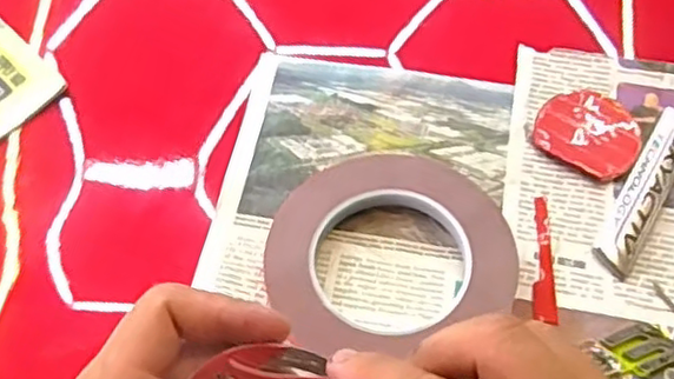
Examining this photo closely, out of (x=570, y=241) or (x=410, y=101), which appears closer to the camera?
(x=570, y=241)

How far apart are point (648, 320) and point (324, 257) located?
0.541 ft

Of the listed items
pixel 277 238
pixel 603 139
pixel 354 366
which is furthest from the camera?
pixel 603 139

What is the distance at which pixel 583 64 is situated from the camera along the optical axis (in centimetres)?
44.9

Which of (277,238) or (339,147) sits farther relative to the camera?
(339,147)

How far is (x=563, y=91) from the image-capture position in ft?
1.446

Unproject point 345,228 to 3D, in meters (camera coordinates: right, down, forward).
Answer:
(0.005, 0.021, 0.402)

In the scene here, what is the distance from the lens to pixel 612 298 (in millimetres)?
379

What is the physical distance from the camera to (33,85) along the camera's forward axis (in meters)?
0.452

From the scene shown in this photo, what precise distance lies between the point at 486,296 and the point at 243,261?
0.410 ft

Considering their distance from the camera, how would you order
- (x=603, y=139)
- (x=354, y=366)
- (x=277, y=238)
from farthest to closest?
(x=603, y=139), (x=277, y=238), (x=354, y=366)

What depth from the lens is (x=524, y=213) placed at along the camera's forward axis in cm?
40.5

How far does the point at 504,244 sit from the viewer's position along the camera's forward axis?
37.5cm

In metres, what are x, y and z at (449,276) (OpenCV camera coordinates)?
(0.058, 0.044, 0.384)

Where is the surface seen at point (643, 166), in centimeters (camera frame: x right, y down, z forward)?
(16.8, -1.3, 41.2)

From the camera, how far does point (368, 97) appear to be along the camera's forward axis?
1.452ft

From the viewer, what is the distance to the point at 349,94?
443 mm

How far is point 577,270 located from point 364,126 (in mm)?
142

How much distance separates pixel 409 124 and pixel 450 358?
0.212 m

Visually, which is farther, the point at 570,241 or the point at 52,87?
the point at 52,87

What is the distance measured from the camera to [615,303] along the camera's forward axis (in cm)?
37.7

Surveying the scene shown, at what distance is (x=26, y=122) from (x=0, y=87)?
33 mm

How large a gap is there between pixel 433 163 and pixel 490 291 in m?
0.084
